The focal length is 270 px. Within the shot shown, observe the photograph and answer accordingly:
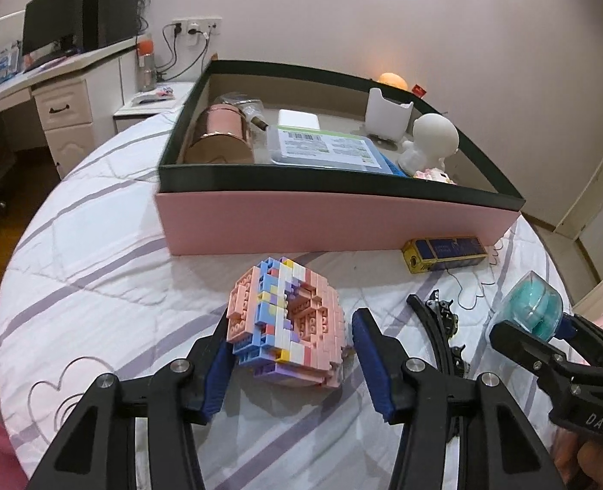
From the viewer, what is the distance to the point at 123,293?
115 mm

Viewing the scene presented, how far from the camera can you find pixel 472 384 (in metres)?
0.067

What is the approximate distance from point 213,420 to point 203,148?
0.480ft

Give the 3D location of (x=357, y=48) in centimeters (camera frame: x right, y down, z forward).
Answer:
(27.2, -93.5, 99.2)

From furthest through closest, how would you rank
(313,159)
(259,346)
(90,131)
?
(90,131)
(313,159)
(259,346)

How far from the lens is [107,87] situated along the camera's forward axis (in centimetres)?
68.3

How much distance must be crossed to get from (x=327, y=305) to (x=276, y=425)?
5.8 cm

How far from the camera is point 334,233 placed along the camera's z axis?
0.501 ft

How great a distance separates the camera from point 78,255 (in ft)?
0.391

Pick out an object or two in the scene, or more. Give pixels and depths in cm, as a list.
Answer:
- pastel toy-brick block (285, 332): 8.9 cm
- pink box (336, 225): 14.8 cm
- black hair clip (440, 332): 13.3 cm

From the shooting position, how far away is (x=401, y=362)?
0.261 feet

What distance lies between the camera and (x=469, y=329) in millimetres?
146

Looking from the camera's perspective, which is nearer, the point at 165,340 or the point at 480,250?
the point at 165,340

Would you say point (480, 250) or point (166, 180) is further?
point (480, 250)

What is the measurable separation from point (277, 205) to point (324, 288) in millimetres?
46

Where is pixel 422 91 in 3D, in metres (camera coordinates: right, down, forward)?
(0.638, -0.801, 1.113)

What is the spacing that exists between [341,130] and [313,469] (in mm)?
302

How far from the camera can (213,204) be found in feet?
0.391
